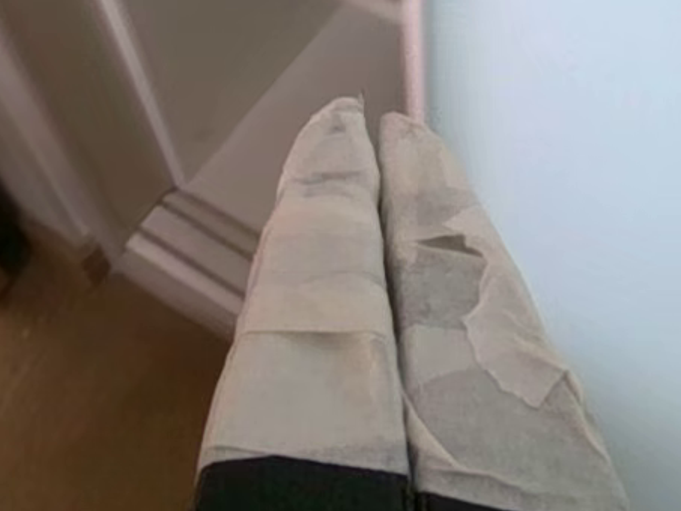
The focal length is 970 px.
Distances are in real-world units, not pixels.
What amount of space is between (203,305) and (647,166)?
2.361 ft

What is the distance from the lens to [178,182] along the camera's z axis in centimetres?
112.6

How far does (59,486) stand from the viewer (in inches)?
42.62

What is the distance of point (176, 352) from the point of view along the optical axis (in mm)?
1141

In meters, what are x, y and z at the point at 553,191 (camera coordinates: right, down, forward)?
(0.113, -0.034, 0.523)

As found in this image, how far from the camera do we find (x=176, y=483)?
3.489ft

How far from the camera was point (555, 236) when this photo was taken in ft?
1.829

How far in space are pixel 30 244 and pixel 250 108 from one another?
334 millimetres

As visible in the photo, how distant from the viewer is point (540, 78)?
17.90 inches

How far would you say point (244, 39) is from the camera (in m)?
1.063

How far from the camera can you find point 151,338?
1.154 meters

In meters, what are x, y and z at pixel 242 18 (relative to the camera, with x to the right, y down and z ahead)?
(-0.106, -0.258, 1.040)

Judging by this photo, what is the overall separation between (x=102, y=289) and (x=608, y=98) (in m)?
0.867

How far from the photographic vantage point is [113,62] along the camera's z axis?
925mm

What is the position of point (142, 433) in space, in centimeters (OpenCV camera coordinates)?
(-22.5, 20.0, 109.9)
